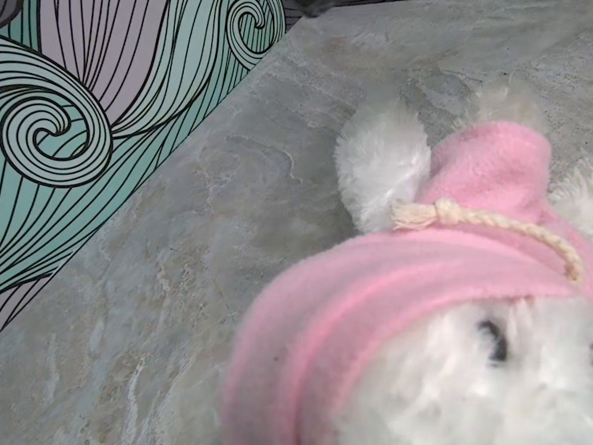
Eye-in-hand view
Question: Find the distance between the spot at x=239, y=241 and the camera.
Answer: 41.4 centimetres

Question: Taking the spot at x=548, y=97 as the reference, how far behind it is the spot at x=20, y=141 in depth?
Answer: 17.8 centimetres

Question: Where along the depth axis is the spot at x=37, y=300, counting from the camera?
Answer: 49.5 centimetres

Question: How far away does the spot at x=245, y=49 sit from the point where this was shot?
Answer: 71.7 centimetres

